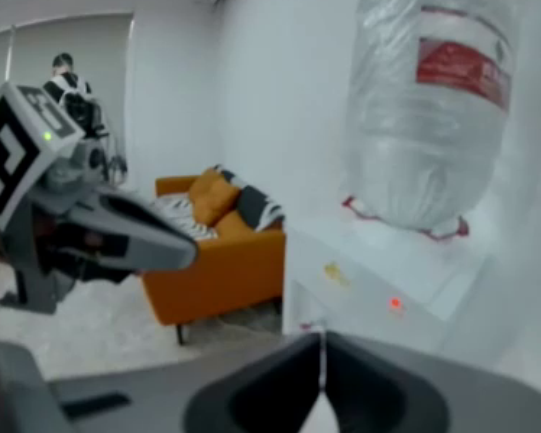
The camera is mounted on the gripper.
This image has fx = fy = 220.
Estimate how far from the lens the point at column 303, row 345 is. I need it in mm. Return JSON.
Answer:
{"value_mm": 90}
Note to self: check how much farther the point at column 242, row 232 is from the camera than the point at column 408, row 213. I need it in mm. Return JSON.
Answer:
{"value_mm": 966}
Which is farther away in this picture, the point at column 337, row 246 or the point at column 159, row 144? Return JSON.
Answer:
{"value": "point at column 159, row 144"}
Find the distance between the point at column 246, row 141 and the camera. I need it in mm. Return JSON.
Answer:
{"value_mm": 1537}
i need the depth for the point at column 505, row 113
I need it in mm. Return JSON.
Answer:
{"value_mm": 165}
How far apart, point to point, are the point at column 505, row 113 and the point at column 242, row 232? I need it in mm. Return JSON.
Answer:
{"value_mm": 1173}
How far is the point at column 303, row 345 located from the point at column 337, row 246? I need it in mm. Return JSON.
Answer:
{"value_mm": 220}
